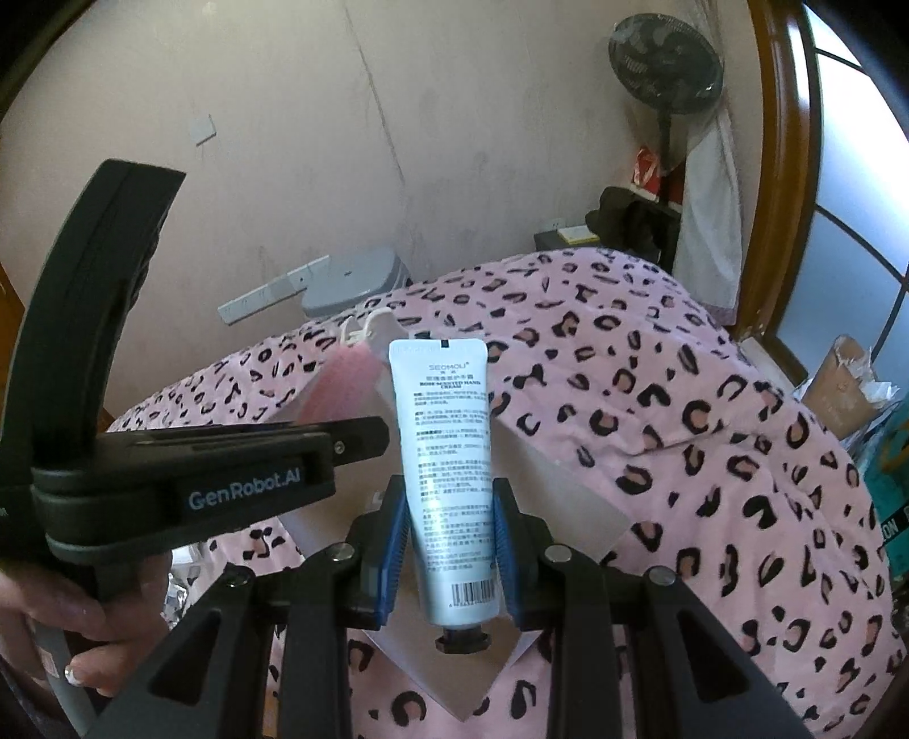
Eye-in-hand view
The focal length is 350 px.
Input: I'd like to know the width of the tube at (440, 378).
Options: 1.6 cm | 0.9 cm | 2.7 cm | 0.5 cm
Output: 2.7 cm
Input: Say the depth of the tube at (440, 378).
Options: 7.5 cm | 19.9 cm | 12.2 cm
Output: 12.2 cm
